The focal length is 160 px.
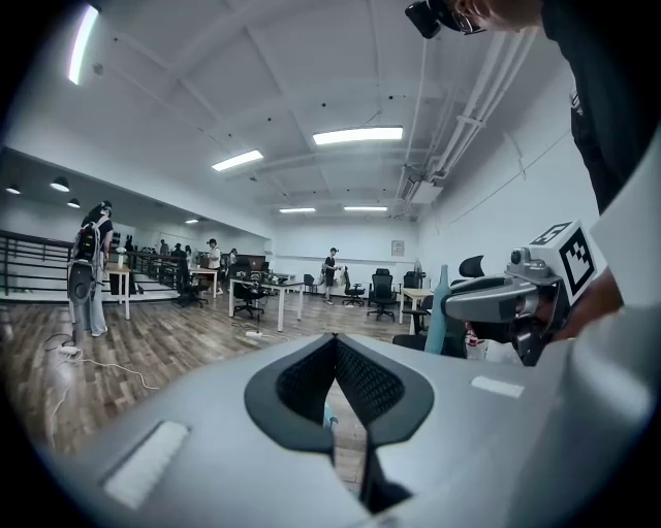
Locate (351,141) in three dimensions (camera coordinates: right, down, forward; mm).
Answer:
(373, -2327, 2532)

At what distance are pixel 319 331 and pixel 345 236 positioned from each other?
3.802 metres

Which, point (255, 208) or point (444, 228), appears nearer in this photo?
point (444, 228)

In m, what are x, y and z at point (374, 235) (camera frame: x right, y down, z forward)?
(1.495, -0.971, 5.369)

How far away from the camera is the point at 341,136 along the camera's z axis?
170.6cm

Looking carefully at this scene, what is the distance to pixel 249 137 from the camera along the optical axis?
245.1 centimetres

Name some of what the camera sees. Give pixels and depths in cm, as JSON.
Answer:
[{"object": "handle", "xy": [439, 308], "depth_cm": 14.6}]

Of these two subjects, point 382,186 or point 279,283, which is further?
point 382,186

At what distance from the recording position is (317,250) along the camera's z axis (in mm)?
5667

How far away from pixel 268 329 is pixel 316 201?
394.5 cm

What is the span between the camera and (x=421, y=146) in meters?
2.307

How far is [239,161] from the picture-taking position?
2179mm

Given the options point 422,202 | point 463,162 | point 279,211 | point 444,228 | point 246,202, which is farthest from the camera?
point 279,211

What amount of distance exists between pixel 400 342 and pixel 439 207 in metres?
3.476

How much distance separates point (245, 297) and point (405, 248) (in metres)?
5.038

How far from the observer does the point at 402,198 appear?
351.0 centimetres

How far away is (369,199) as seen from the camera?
4.576 m

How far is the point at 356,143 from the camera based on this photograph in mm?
2564
